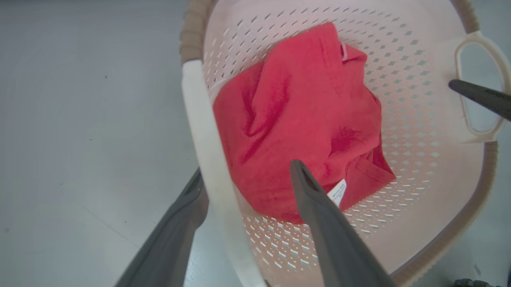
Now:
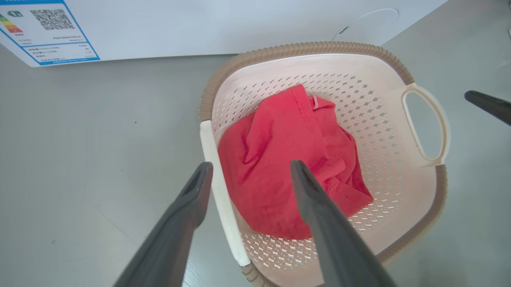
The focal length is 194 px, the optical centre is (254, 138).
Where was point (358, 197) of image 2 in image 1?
[378, 174]
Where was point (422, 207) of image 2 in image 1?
[463, 192]
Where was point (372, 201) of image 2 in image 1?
[395, 179]
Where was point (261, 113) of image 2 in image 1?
[273, 64]
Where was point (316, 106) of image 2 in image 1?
[345, 57]
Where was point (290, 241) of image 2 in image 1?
[301, 226]
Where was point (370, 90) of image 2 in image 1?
[414, 39]
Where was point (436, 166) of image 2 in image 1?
[486, 143]
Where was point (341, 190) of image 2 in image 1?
[360, 167]
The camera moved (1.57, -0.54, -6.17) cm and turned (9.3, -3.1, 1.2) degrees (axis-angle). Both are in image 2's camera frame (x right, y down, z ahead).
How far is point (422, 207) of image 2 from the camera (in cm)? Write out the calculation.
Match in image 1: (463, 192)
Lens distortion: too large to triangulate
Depth ≈ 21.5 cm
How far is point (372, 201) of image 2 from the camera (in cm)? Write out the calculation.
Match in image 1: (395, 179)
Lens distortion: small
With the camera's turn undone = (395, 179) rotated by (-9.3, 3.1, -1.2) degrees = (421, 213)
Disparity in x = 421 - 372 = 49 px
Pixels from centre = 421 - 254 = 167 px
Depth = (focal length * move right - pixels from centre * move ahead) / disparity = (194 * 1.57 - 167 * (-6.17)) / 49 = (304.58 - (-1030.39)) / 49 = 1334.97 / 49 = 27.2 cm
